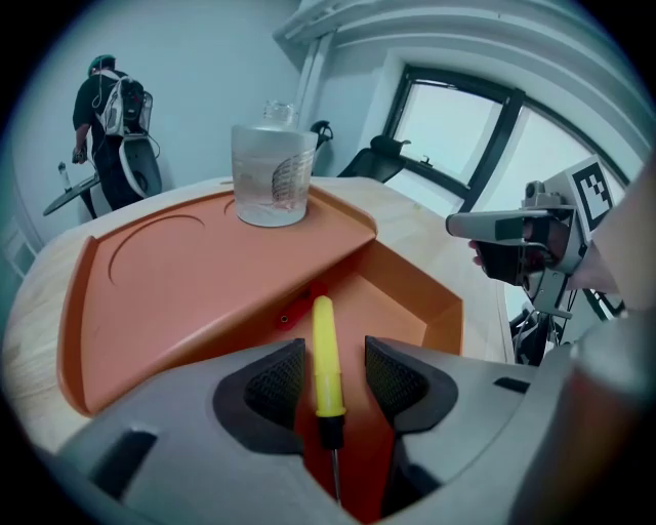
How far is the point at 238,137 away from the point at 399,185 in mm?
1478

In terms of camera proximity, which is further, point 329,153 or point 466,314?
point 329,153

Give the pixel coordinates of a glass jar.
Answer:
[272,175]

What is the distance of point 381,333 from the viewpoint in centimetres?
14.0

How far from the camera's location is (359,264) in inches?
7.15

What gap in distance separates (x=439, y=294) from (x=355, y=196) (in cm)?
39.8

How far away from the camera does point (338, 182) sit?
1.795 feet

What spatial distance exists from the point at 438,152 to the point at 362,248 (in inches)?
54.53

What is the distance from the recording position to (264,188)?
0.312 feet

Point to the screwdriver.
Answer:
(323, 355)

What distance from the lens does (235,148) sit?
8.1 cm

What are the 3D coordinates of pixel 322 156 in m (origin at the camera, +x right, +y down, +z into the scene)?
(-0.098, -1.078, 1.387)

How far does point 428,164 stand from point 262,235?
1448mm

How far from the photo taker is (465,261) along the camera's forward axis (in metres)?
0.334

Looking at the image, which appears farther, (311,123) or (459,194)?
(311,123)

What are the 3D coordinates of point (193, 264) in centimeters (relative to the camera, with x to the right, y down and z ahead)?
(-8.4, 0.1, 7.6)

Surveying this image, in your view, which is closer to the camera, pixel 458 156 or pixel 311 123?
pixel 458 156

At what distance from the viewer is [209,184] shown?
32.0 centimetres

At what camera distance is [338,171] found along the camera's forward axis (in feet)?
4.327
